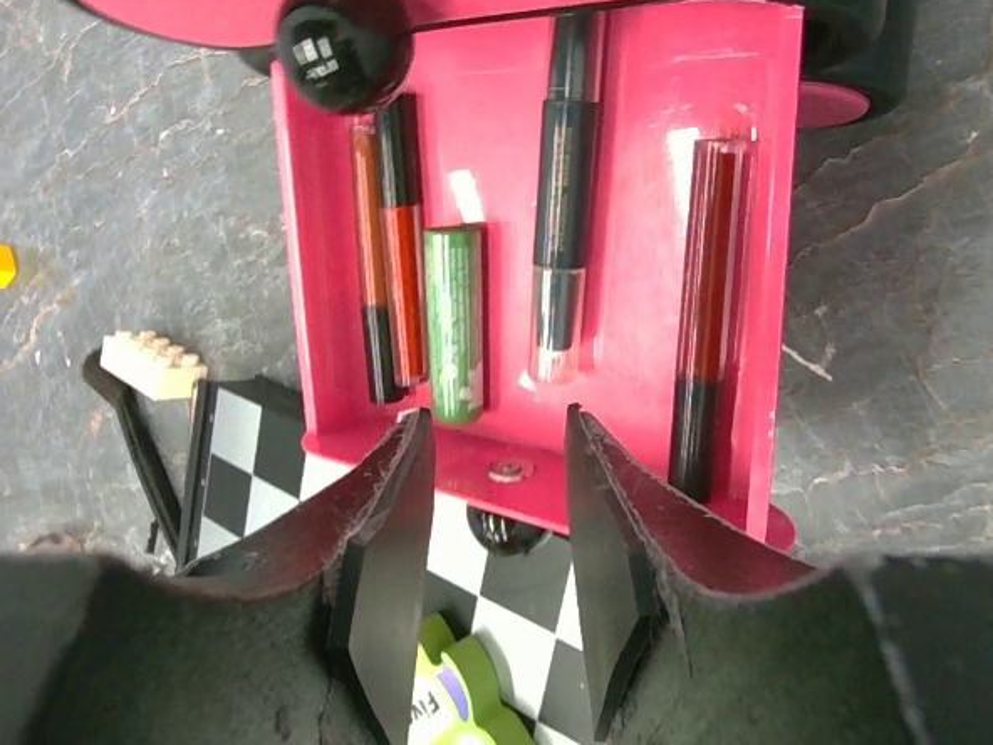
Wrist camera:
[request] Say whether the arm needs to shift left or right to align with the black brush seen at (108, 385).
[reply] left
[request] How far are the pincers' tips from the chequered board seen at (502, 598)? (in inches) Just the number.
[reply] 6.0
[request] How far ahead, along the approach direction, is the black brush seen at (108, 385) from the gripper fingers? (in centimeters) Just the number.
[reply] 19.9
